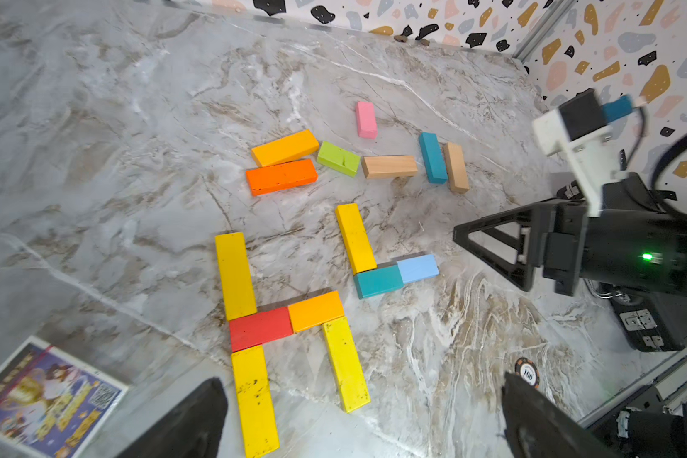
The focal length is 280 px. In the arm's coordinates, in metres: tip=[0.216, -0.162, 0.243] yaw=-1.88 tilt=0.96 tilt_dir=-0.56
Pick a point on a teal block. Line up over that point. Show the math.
Teal block: at (377, 281)
Spot straight below the gripper: (287, 381)
Gap right in the picture ≈ 0.098 m
Gap up in the picture ≈ 0.106 m
Picture right, in the arm's axes = (cos(yaw), sin(yaw)) = (cos(-1.88), sin(-1.88)) = (-0.304, -0.953)
Picture up, in the arm's axes = (-sin(yaw), cos(yaw)) = (0.953, -0.304)
Move = gap right × picture right + gap up × picture up = 0.098 × (-0.304, -0.953) + 0.106 × (0.953, -0.304) = (0.071, -0.126) m
New position = tip + move = (0.216, -0.162) + (0.071, -0.126) = (0.287, -0.288) m
Length of the move = √(0.071² + (-0.126)²) = 0.145 m
Lined up already (within 0.02 m)? 0.145 ≥ 0.02, so no
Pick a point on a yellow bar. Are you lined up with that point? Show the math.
Yellow bar: at (347, 366)
Spot straight below the gripper: (287, 381)
Gap right in the picture ≈ 0.061 m
Gap up in the picture ≈ 0.014 m
Picture right, in the arm's axes = (cos(yaw), sin(yaw)) = (cos(-1.88), sin(-1.88)) = (-0.304, -0.953)
Picture up, in the arm's axes = (-sin(yaw), cos(yaw)) = (0.953, -0.304)
Move = gap right × picture right + gap up × picture up = 0.061 × (-0.304, -0.953) + 0.014 × (0.953, -0.304) = (-0.005, -0.062) m
New position = tip + move = (0.216, -0.162) + (-0.005, -0.062) = (0.211, -0.224) m
Length of the move = √((-0.005)² + (-0.062)²) = 0.062 m
Lined up (within 0.02 m)? 0.062 ≥ 0.02, so no
